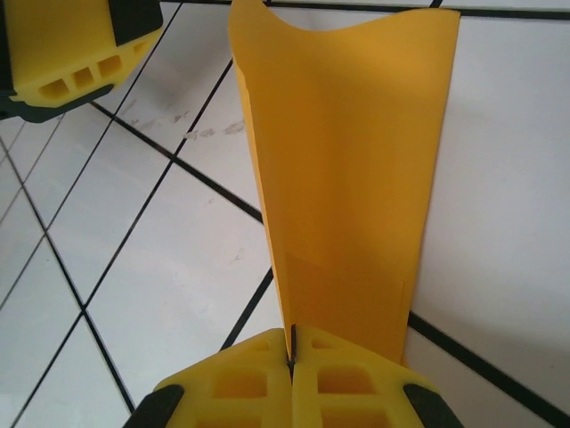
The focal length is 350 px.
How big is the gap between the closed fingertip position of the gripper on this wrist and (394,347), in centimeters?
3.0

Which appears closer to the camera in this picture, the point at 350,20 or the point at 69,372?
the point at 350,20

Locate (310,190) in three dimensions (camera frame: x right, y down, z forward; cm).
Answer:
(0.9, -1.0, 12.7)

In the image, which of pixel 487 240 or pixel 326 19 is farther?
pixel 326 19

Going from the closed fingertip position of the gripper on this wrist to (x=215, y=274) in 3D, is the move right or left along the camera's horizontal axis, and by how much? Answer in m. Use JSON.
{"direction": "left", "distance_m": 0.031}

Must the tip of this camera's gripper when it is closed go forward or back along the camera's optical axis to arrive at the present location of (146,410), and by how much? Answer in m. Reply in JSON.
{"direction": "back", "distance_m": 0.036}

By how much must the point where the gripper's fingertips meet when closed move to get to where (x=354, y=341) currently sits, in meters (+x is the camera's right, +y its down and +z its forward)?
(0.019, 0.003, 0.012)

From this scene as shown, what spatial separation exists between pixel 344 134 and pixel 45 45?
116mm

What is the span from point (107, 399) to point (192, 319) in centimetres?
6.3

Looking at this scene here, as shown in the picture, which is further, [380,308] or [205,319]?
[205,319]

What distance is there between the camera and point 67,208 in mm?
256

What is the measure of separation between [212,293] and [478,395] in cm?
10.0

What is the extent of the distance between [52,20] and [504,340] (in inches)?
7.21

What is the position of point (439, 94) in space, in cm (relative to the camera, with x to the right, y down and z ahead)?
(5.2, -4.1, 11.7)

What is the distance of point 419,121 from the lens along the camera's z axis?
116mm

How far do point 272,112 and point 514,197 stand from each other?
0.08m

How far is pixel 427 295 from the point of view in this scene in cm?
10.0

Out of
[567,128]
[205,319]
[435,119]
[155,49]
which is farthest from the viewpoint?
[155,49]

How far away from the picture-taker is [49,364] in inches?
7.95

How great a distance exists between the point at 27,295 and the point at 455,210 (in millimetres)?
280

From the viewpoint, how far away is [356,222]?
0.12 metres

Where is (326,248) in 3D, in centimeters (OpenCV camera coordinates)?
(1.4, 1.0, 11.8)

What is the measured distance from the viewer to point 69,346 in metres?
0.20

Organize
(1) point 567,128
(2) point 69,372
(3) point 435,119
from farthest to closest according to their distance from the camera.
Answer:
(2) point 69,372 > (3) point 435,119 > (1) point 567,128

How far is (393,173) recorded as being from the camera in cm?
11.5

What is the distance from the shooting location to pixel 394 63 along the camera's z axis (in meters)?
0.13

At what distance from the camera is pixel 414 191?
4.33 inches
